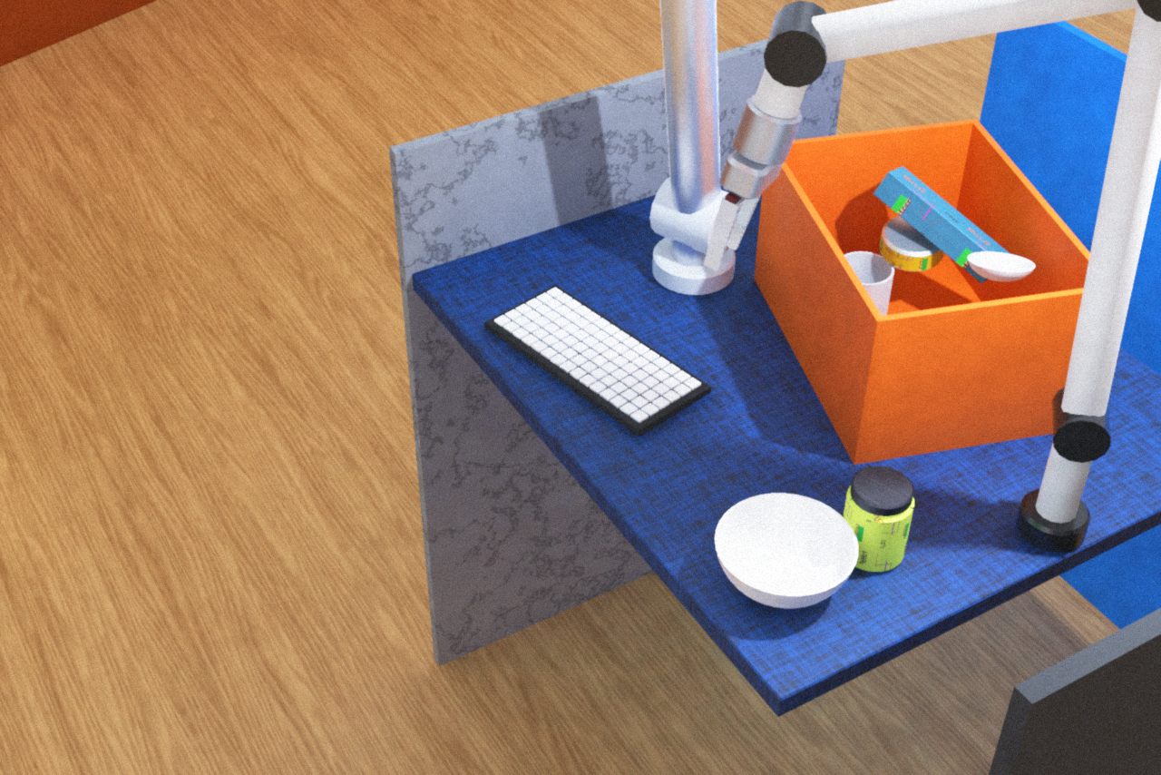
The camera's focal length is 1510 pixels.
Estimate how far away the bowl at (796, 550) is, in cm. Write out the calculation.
Real size ≈ 15.5 cm
Endpoints: (717, 550), (857, 550)
Apparent size = 857 - 717 = 140 px
Distance from the camera = focal length × real size / apparent size = 1510 × 15.5 / 140 = 167.2 cm
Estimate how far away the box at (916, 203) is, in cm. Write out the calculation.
Real size ≈ 15.4 cm
Endpoints: (884, 177), (975, 252)
Apparent size = √((975 - 884)² + (252 - 177)²) = 118 px
Distance from the camera = focal length × real size / apparent size = 1510 × 15.4 / 118 = 197.1 cm
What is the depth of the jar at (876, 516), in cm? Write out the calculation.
Real size ≈ 11.9 cm
Endpoints: (866, 570), (886, 467)
Apparent size = √((886 - 866)² + (570 - 467)²) = 105 px
Distance from the camera = focal length × real size / apparent size = 1510 × 11.9 / 105 = 171.1 cm
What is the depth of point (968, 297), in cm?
211.2
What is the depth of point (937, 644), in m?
2.742
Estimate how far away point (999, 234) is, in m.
2.022
